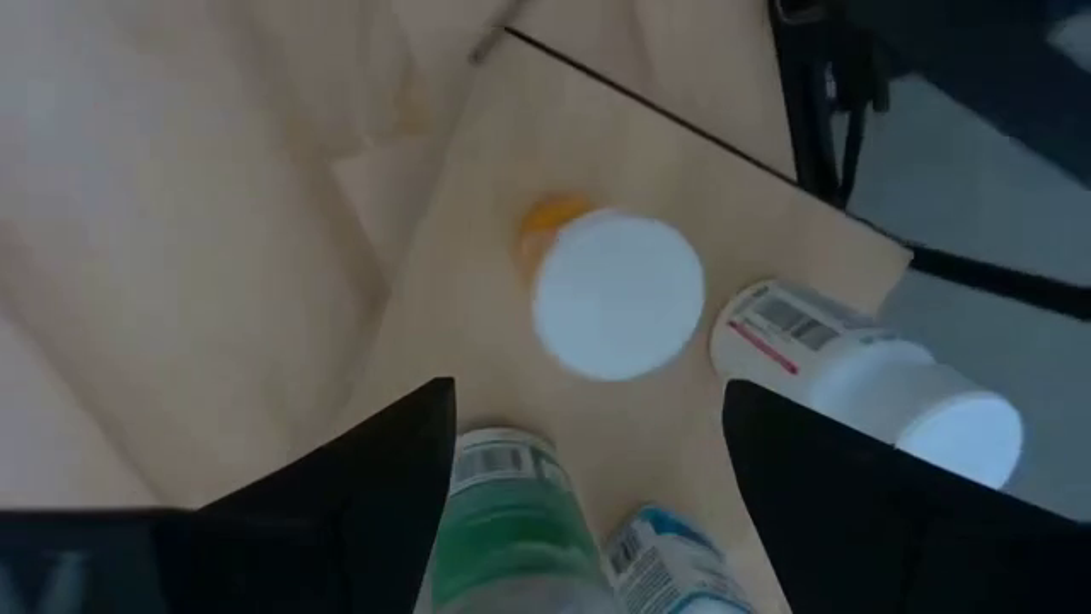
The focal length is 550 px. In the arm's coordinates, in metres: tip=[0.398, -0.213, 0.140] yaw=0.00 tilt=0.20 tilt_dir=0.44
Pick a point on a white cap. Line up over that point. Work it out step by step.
White cap: at (619, 283)
Spot straight below the gripper: (564, 350)
Offset right in the picture ≈ 0.014 m
Offset up in the picture ≈ 0.017 m
Picture right, in the arm's axes = (cos(yaw), sin(yaw)) = (cos(0.00), sin(0.00)) = (1.000, 0.000)
Picture up, in the arm's axes = (-sin(yaw), cos(yaw)) = (0.000, 1.000)
Move = offset right * picture right + offset up * picture up = 0.014 * (1.000, 0.000) + 0.017 * (0.000, 1.000) = (0.014, 0.017) m
Target = tip + move = (0.398, -0.213) + (0.014, 0.017) = (0.412, -0.196) m
Distance to move = sqrt(0.014^2 + 0.017^2) = 0.022 m
Lined up before the move (within 0.02 m)? 0.022 >= 0.02, so no
